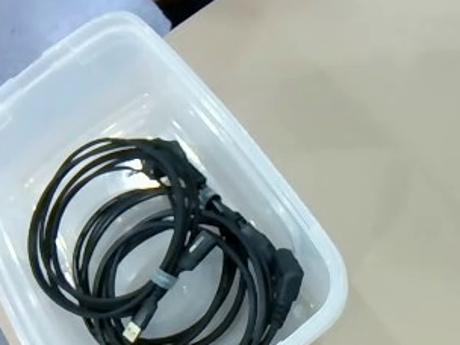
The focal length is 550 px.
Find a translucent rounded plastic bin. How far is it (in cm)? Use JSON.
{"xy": [111, 80], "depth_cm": 48.9}
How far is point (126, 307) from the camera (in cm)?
40.0
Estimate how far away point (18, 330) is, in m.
0.350
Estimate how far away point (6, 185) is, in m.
0.480
